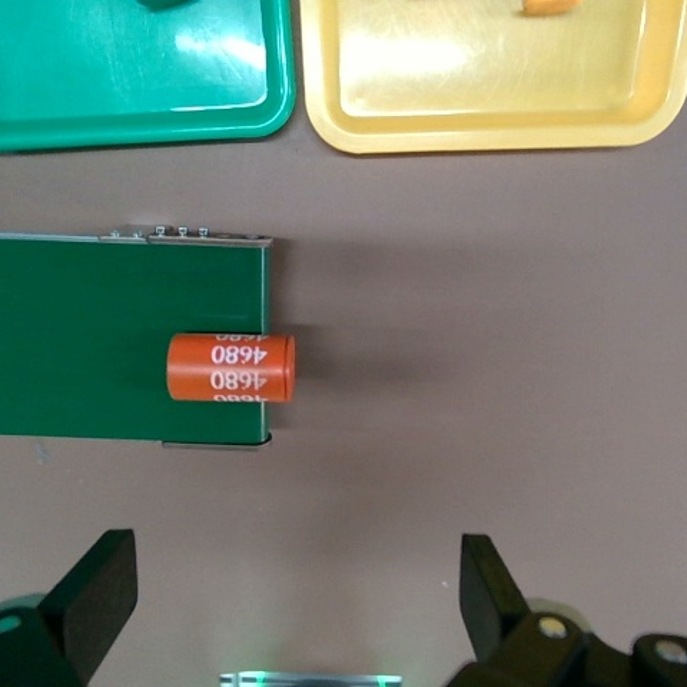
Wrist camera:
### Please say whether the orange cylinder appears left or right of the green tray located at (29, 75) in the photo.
right

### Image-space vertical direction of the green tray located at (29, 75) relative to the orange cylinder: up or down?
up

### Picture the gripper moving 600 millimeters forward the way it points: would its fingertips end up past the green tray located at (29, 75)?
Yes

